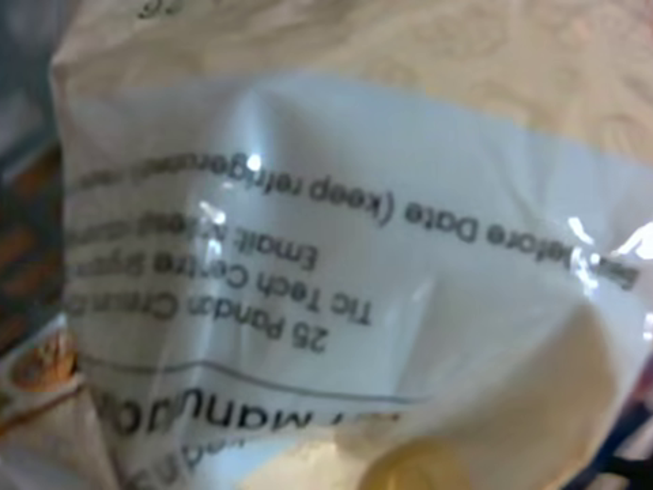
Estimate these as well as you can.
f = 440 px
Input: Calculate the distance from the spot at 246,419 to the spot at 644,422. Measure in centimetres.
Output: 29.8
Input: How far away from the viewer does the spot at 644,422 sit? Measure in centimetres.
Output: 26.3
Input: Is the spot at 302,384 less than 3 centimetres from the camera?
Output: nope
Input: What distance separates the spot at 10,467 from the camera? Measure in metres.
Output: 0.206
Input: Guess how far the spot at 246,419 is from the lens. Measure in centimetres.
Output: 6.5
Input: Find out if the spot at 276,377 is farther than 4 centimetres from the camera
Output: yep
